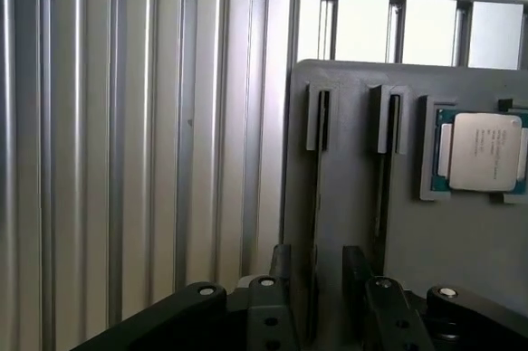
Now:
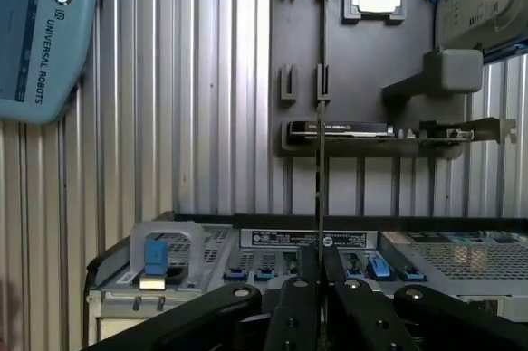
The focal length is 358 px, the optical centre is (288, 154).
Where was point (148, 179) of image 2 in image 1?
out of view
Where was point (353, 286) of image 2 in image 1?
on the gripper
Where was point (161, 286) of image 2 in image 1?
out of view
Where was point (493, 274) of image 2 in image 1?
out of view
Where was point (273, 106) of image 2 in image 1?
hidden
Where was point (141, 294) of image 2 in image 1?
out of view
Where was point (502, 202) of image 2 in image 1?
out of view
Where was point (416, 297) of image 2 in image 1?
on the gripper
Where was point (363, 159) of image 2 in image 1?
out of view
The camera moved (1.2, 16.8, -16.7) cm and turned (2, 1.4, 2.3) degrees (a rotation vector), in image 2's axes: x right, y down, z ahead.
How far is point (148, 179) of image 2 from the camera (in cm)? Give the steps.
In image 1: out of view, so can't triangulate
Depth by eye ≈ 37.8 cm
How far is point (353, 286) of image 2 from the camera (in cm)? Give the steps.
In image 1: it moves with the camera, so can't triangulate
Depth by eye ≈ 10.9 cm
